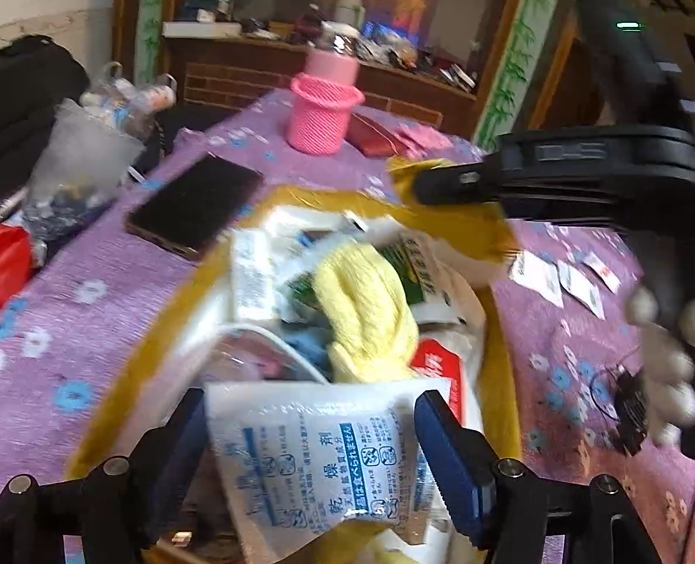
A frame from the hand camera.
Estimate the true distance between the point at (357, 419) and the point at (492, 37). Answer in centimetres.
~145.5 centimetres
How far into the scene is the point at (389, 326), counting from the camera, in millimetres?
~149 millimetres
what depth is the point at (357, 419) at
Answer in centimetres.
~11.1 centimetres
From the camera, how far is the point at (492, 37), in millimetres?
~1044 millimetres
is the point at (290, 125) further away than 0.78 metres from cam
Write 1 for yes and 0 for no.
0
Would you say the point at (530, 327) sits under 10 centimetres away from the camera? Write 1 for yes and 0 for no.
0
